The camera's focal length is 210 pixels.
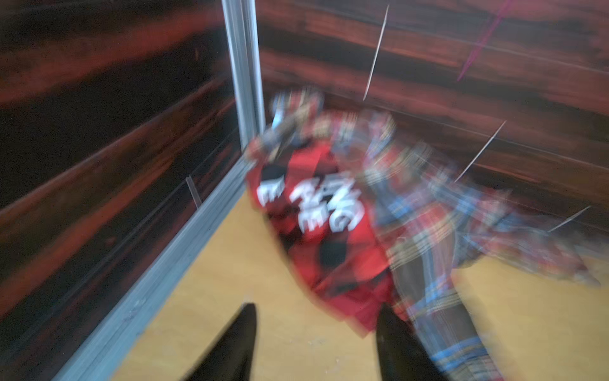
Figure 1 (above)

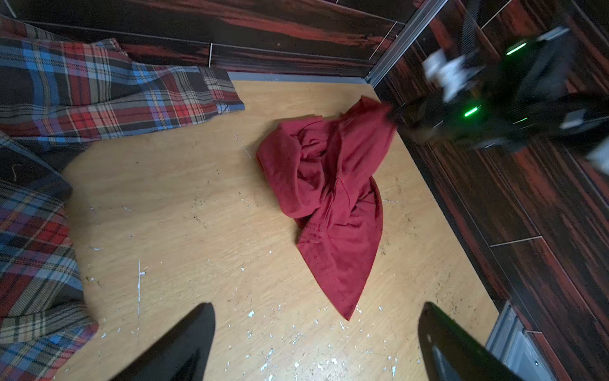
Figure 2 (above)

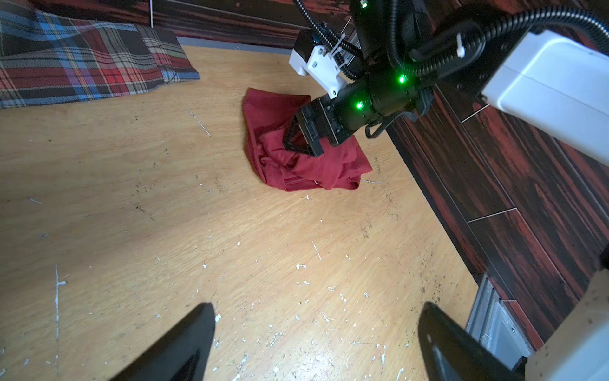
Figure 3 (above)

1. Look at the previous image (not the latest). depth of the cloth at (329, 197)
0.381 m.
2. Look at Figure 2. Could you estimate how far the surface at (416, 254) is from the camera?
Approximately 0.507 m.
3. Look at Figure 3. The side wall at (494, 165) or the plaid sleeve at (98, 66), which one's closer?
That's the plaid sleeve.
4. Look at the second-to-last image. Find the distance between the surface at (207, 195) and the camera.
About 0.331 m from the camera.
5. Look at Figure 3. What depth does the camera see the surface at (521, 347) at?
Close to 0.559 m.
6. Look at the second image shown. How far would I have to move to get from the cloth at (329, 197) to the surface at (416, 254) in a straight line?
They're about 0.285 m apart.
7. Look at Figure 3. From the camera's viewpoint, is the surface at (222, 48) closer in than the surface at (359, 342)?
No
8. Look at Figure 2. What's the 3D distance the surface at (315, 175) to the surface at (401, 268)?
0.278 m
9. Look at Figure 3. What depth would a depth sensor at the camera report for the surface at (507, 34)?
About 0.182 m from the camera.
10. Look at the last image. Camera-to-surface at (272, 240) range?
Around 0.319 m.
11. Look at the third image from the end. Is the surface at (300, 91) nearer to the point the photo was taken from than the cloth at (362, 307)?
No
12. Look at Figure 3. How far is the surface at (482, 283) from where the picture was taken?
Maybe 0.584 m.
